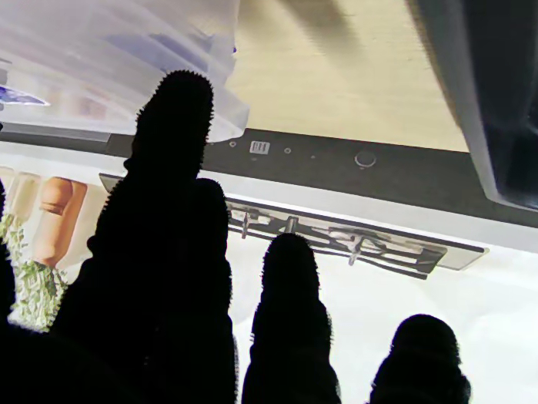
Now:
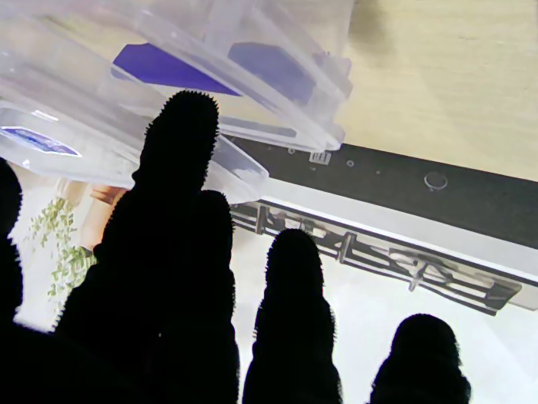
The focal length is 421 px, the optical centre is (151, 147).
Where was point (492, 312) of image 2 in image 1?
[423, 276]
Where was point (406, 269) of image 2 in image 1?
[344, 245]
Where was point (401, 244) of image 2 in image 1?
[339, 222]
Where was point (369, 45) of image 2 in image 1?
[267, 28]
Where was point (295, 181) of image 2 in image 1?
[238, 173]
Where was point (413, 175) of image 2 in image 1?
[345, 156]
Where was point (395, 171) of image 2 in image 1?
[327, 154]
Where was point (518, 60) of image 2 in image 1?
[397, 32]
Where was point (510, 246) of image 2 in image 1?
[434, 213]
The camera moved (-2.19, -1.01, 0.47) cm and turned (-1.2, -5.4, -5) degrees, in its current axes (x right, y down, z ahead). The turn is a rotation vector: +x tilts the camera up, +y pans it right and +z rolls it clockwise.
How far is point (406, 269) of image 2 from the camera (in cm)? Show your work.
In image 1: (344, 245)
Lens distortion: small
With the camera's turn undone = (344, 245) rotated by (1.2, 5.4, 5) degrees = (384, 259)
Disparity in x = 384 - 406 = -22 px
Pixels from centre = 384 - 151 = 233 px
Depth = (focal length * move right - pixels from centre * move ahead) / disparity = (421 * (-2.19) - 233 * 0.47) / (-22) = (-921.99 - 109.51) / (-22) = -1031.5 / (-22) = 46.9 cm
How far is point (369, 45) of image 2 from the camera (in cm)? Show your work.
In image 1: (267, 28)
Lens distortion: small
With the camera's turn undone = (267, 28) rotated by (1.2, 5.4, 5) degrees = (323, 27)
Disparity in x = 323 - 369 = -46 px
Pixels from centre = 323 - 151 = 172 px
Depth = (focal length * move right - pixels from centre * move ahead) / disparity = (421 * (-2.19) - 172 * 0.47) / (-46) = (-921.99 - 80.84) / (-46) = -1002.83 / (-46) = 21.8 cm
